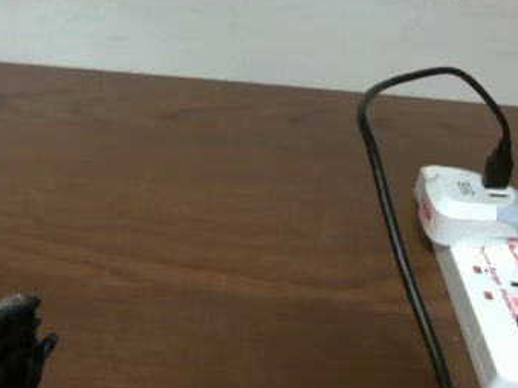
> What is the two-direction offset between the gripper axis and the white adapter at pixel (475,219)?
Move the gripper 135 millimeters to the right and 104 millimeters down.
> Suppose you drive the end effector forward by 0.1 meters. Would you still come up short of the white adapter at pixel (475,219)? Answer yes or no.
Yes.
